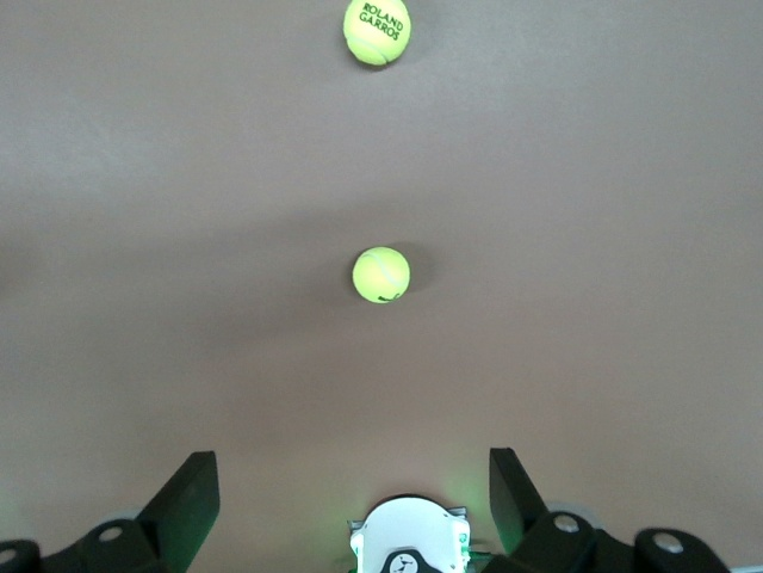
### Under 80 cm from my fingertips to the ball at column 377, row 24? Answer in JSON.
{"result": true}

